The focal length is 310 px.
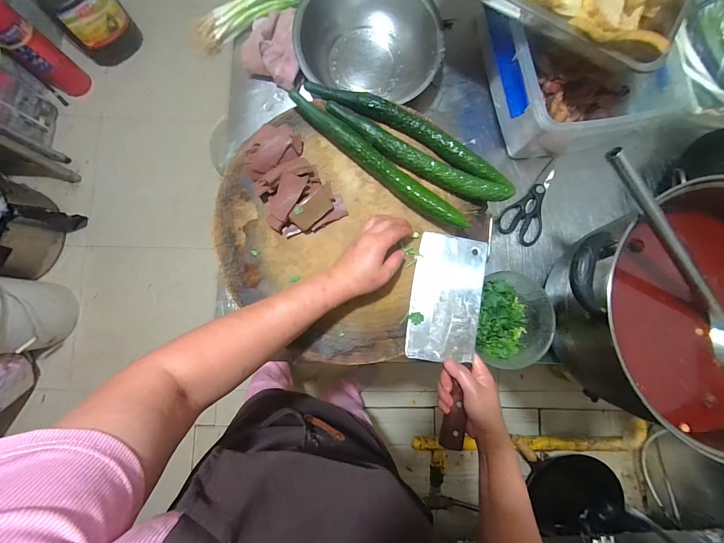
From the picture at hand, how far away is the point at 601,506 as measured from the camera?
1.189 m

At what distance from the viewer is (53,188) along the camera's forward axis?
131.0 centimetres

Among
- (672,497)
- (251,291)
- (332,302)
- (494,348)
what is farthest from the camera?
(672,497)

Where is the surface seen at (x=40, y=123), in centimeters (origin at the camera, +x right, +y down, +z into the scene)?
(-131.0, -60.3, 125.3)

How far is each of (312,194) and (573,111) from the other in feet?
1.617

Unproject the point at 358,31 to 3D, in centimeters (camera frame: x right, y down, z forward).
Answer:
(-0.7, -46.3, 59.3)

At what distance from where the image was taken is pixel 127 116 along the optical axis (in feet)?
4.482

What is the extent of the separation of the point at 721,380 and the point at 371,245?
0.543 meters

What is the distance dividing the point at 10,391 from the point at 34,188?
2.619 ft

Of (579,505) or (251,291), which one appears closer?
(251,291)

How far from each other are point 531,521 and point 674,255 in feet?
1.238

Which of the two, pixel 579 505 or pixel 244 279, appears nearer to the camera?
pixel 244 279

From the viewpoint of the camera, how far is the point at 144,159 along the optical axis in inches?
57.06

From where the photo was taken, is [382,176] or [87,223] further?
[87,223]

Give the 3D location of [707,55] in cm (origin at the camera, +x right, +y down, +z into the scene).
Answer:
(63.0, -39.4, 56.1)

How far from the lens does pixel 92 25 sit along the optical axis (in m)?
1.202

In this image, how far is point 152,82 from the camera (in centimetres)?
139.2

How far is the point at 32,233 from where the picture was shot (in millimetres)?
1140

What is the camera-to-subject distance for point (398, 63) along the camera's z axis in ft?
1.996

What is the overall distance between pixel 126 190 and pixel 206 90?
24.23 inches

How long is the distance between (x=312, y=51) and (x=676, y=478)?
179.6cm

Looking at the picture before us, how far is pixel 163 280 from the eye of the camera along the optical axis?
1285mm

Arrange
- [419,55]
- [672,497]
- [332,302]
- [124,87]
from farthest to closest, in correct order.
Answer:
[124,87] > [672,497] > [419,55] > [332,302]
